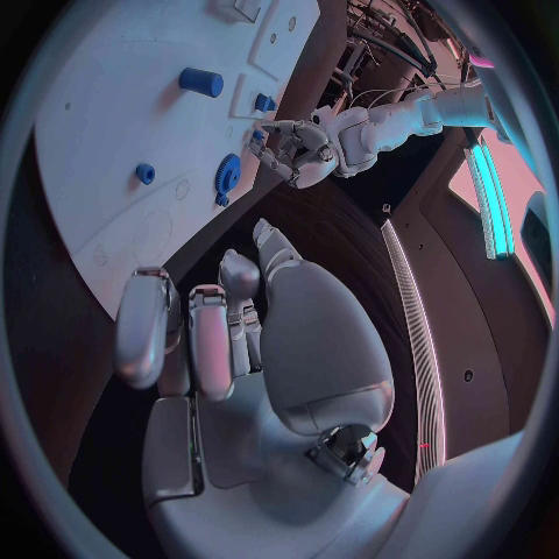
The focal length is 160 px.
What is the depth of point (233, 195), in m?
0.325
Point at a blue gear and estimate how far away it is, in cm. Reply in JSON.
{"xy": [227, 175], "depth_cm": 23.5}
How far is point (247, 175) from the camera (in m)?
0.336
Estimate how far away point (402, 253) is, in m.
2.077
